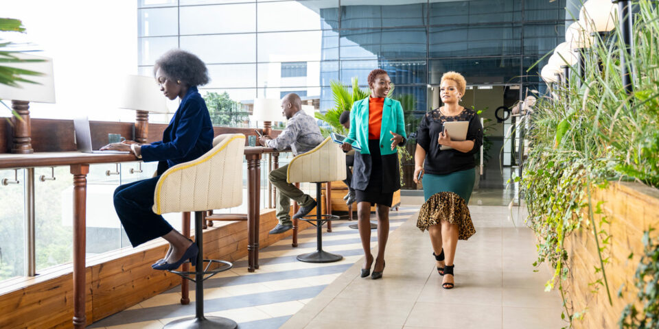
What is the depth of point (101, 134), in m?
3.133
